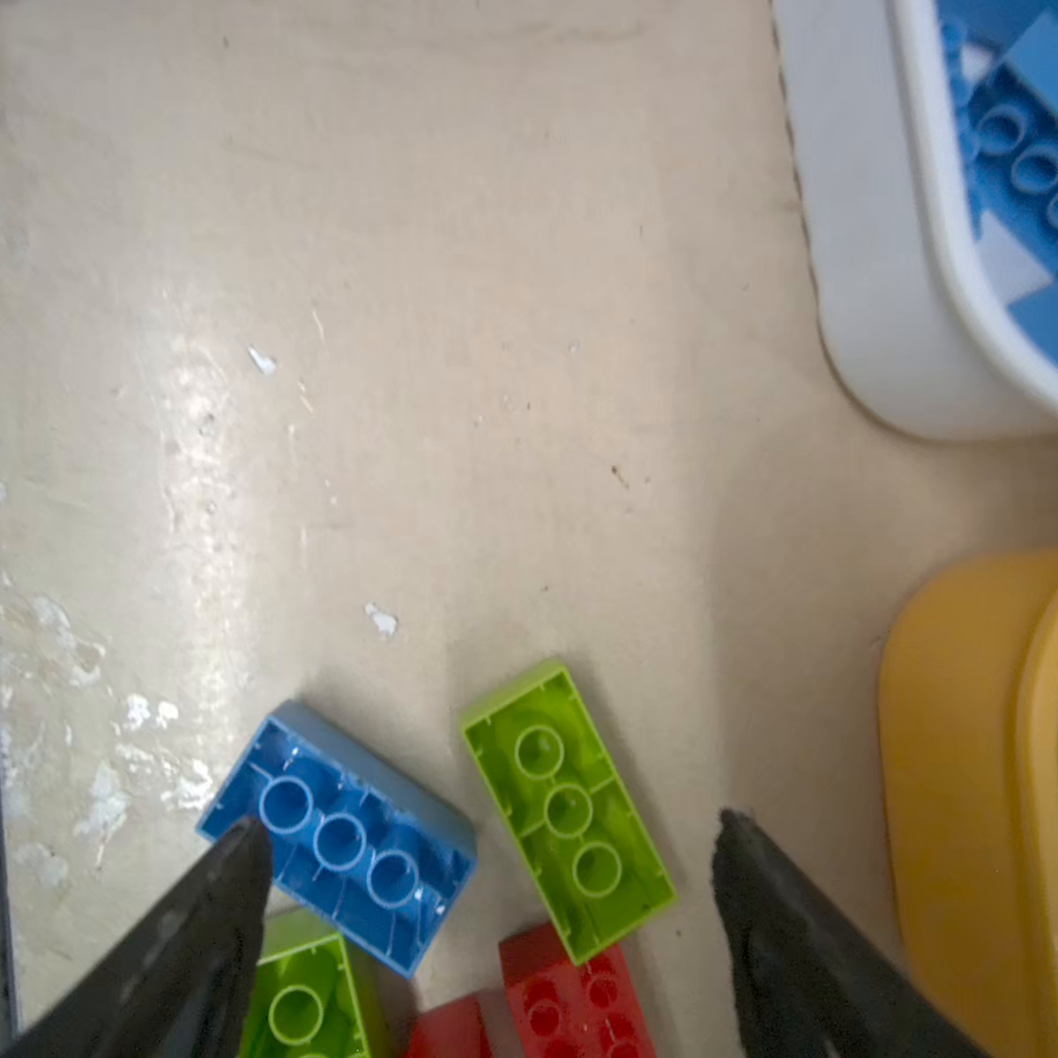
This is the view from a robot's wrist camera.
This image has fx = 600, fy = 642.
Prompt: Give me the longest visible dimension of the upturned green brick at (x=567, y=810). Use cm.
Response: 6.7 centimetres

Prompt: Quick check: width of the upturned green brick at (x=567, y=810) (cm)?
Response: 3.2 centimetres

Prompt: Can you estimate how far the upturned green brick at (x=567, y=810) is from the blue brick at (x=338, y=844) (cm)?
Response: 6.0 centimetres

